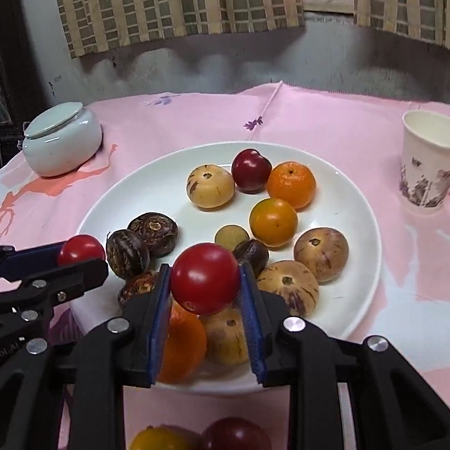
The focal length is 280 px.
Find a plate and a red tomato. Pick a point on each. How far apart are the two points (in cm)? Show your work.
Plate: pixel (156, 188), depth: about 29.8 cm
Red tomato: pixel (204, 277), depth: about 10.4 cm
Difference in the image plane: about 6.8 cm
Depth difference = 29.8 - 10.4 = 19.4 cm
Total distance = sqrt(difference in the image plane^2 + depth difference^2) = sqrt(6.8^2 + 19.4^2) = 20.6 cm
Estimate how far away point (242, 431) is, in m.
0.107
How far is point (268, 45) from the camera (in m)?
0.786
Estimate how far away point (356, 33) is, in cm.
64.4
